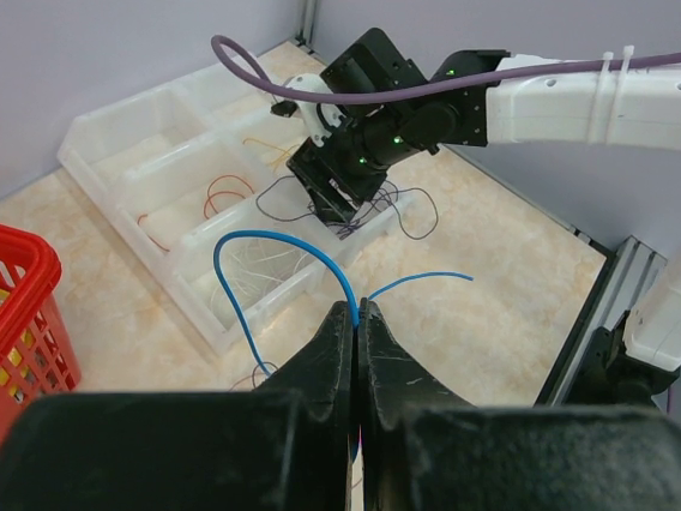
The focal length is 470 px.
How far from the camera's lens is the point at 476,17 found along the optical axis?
0.725 m

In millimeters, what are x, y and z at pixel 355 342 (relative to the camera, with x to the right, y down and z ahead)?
(4, 20, 109)

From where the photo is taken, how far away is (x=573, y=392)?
23.88 inches

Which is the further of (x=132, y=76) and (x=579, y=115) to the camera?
(x=132, y=76)

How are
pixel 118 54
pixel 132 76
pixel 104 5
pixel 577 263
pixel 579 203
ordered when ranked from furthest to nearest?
pixel 579 203 → pixel 577 263 → pixel 132 76 → pixel 118 54 → pixel 104 5

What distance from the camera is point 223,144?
0.638 meters

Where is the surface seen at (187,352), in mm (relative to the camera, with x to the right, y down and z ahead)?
(-182, 115, 562)

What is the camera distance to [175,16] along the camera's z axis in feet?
2.245

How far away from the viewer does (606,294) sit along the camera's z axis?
0.720 meters

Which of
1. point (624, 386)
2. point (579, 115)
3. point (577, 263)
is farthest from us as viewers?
point (577, 263)

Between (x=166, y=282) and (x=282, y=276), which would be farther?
(x=282, y=276)

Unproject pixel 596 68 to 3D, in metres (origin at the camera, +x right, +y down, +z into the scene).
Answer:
(0.190, -0.138, 0.337)

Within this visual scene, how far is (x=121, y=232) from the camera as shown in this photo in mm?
593

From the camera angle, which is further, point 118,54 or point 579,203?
point 579,203

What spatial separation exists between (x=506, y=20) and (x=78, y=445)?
811 mm

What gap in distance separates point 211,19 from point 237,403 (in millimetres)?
832

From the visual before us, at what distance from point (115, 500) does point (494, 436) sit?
25 millimetres

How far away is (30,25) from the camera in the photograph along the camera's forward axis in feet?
1.755

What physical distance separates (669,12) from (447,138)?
16.55 inches

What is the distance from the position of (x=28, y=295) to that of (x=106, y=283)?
27.7cm

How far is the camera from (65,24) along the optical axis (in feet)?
1.852

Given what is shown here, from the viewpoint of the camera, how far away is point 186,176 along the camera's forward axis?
2.102 ft

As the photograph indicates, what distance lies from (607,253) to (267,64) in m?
0.695
